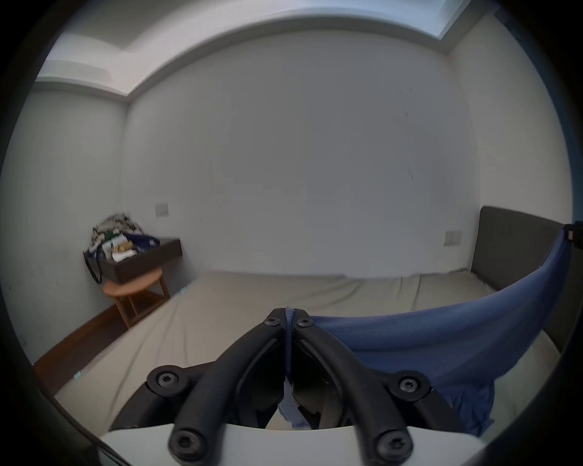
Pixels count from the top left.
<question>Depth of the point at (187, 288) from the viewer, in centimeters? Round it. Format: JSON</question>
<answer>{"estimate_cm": 91}</answer>
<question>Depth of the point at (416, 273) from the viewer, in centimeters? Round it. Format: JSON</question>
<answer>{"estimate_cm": 93}</answer>
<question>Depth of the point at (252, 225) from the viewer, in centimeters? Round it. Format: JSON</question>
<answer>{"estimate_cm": 105}</answer>
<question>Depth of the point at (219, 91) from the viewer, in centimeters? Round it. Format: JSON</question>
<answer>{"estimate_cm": 88}</answer>
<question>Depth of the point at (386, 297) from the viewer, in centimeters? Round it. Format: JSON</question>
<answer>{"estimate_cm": 76}</answer>
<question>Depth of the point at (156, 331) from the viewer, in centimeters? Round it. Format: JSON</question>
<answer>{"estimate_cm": 52}</answer>
